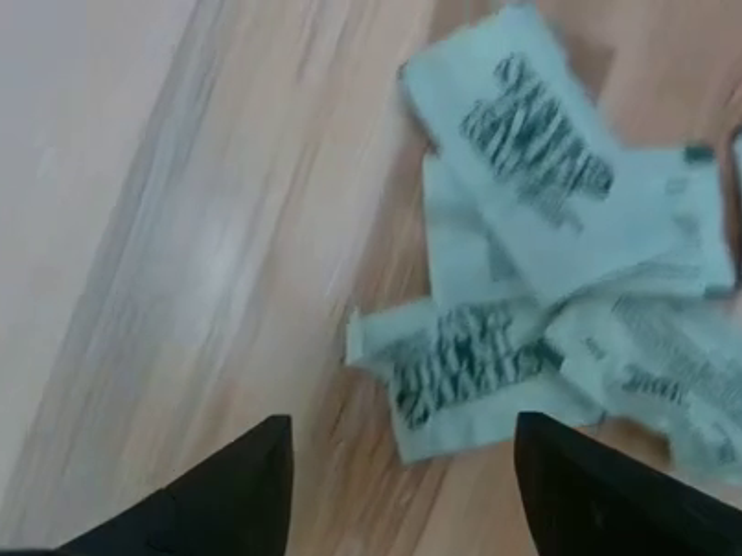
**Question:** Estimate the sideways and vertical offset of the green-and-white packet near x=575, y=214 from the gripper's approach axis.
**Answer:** 1.3 inches right and 1.5 inches up

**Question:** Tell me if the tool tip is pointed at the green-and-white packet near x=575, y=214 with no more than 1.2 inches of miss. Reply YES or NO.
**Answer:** NO

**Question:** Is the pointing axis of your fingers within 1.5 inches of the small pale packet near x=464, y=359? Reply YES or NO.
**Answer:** YES

